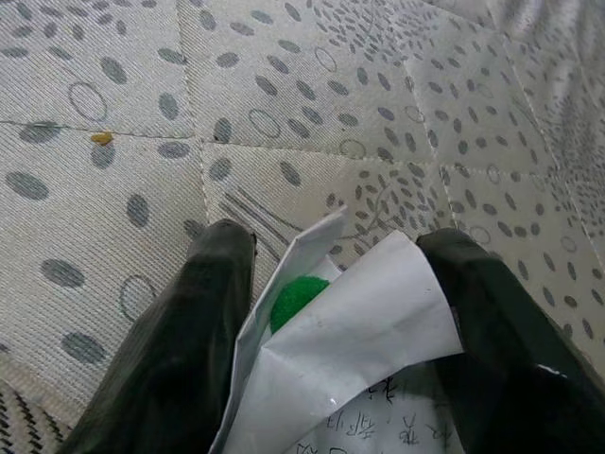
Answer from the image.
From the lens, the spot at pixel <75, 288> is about 8.4 cm away.
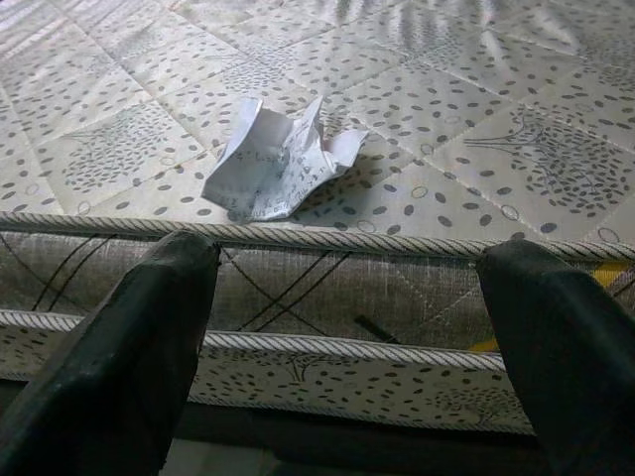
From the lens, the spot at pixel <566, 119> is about 28.1 cm away.
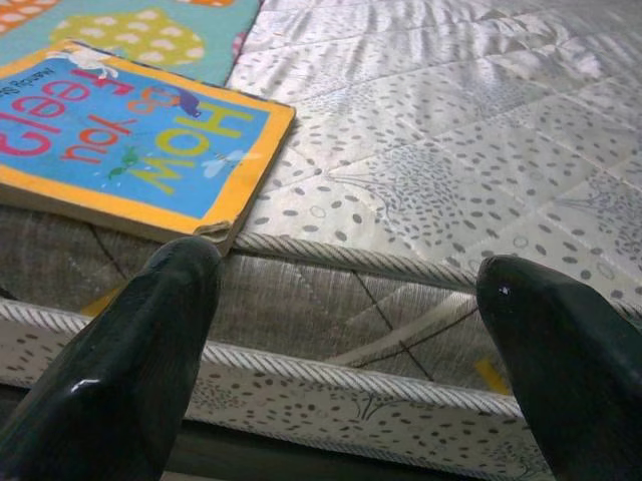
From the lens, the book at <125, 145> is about 24.4 cm away.
